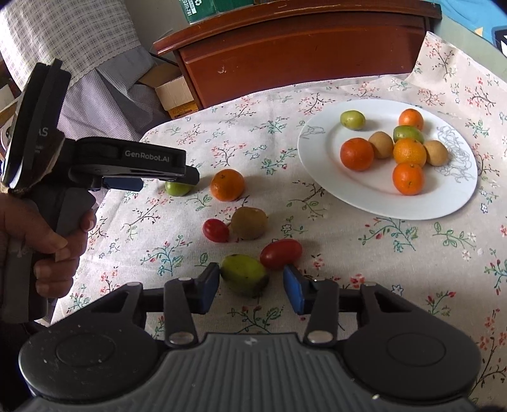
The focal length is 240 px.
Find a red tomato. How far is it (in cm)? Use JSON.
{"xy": [215, 230], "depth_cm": 19.9}
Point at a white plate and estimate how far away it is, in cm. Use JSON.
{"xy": [449, 186], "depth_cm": 15.7}
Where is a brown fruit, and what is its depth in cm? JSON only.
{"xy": [381, 140], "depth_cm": 19.4}
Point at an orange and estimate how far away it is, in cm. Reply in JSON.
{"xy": [356, 152], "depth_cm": 19.2}
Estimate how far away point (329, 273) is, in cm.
15.8
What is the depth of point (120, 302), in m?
0.075
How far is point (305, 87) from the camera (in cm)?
34.6
